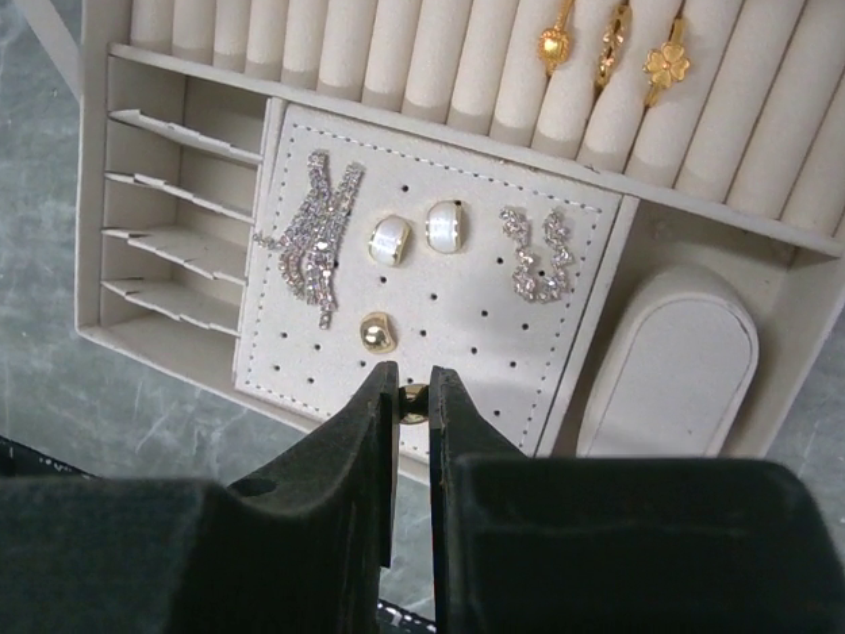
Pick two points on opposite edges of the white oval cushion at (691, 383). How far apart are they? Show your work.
Physical size ≈ 3.5 cm
Endpoints: (609, 348), (741, 404)
Size in the image = √((741 − 609)² + (404 − 348)²) = 143 px
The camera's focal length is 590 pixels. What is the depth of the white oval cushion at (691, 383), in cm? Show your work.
Depth = focal length × physical size ÷ size in the image = 590 × 3.5 ÷ 143 = 14.4 cm
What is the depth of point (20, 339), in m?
0.35
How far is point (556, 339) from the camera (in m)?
0.17
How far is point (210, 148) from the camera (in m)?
0.20
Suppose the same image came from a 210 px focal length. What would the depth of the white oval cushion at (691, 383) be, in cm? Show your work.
Depth = focal length × physical size ÷ size in the image = 210 × 3.5 ÷ 143 = 5.1 cm
